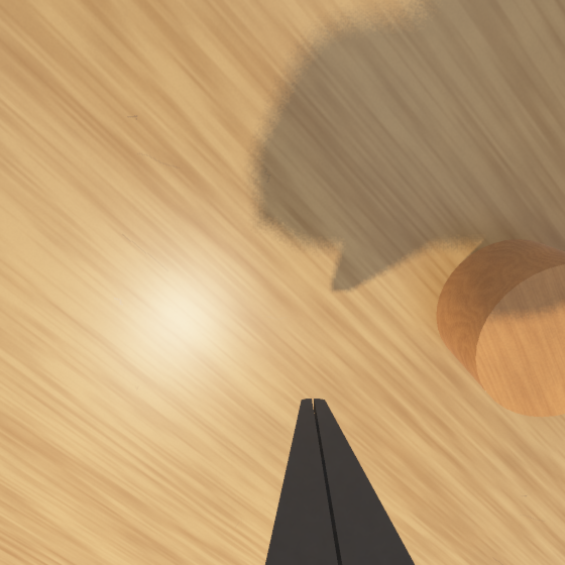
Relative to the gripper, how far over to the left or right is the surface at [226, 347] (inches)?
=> left: 1.3 inches
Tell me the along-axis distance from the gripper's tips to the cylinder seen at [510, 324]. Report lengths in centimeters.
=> about 1.5 centimeters
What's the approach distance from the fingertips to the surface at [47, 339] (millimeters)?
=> about 43 millimeters
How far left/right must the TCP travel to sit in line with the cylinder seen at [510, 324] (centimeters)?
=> right: 6.4 centimeters
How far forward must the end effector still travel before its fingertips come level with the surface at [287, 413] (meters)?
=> about 0.045 meters
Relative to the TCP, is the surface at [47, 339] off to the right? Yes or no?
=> no
